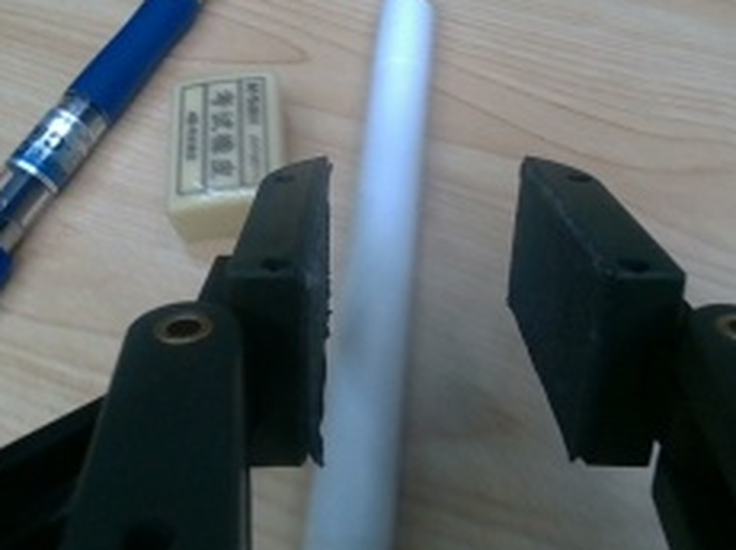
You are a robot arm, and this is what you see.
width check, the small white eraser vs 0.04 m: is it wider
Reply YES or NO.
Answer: NO
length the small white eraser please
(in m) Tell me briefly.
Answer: The estimate for the length of the small white eraser is 0.033 m.
